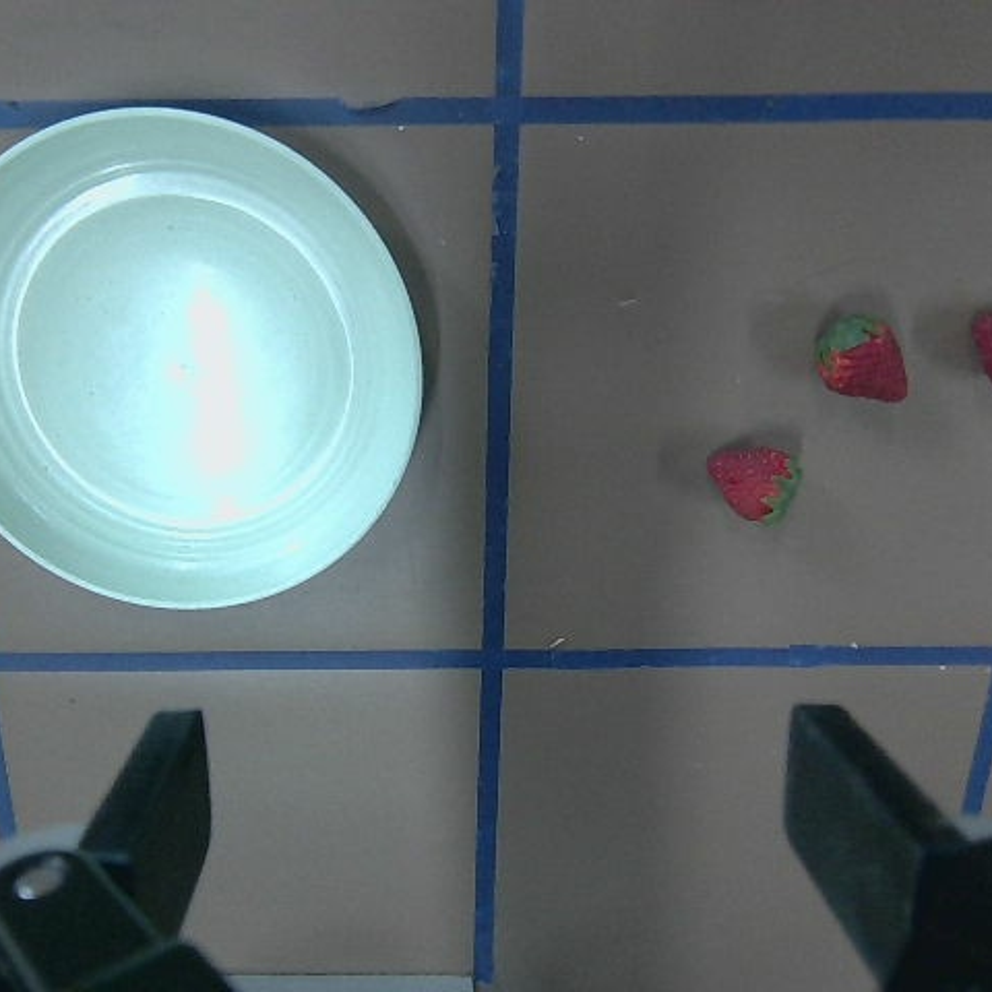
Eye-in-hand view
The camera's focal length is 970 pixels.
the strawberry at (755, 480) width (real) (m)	0.04
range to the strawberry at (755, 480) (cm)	39
